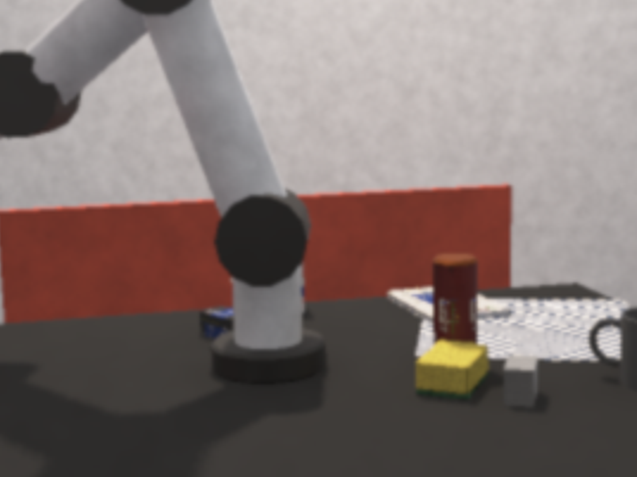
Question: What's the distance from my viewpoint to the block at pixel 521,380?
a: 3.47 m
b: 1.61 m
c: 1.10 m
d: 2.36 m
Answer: c: 1.10 m

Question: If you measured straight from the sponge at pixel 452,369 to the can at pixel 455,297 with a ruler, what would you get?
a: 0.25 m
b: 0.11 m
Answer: b: 0.11 m

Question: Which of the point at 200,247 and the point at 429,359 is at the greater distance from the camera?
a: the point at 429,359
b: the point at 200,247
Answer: b: the point at 200,247

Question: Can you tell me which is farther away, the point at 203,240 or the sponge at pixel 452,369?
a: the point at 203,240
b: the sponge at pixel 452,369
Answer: a: the point at 203,240

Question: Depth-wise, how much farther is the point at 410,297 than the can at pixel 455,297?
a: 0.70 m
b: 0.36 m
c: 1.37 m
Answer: b: 0.36 m

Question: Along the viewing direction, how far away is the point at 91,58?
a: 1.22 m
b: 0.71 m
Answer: a: 1.22 m

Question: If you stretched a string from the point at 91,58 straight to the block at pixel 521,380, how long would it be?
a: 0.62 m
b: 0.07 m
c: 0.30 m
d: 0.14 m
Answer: a: 0.62 m

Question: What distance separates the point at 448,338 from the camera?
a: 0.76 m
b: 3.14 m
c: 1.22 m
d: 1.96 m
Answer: c: 1.22 m

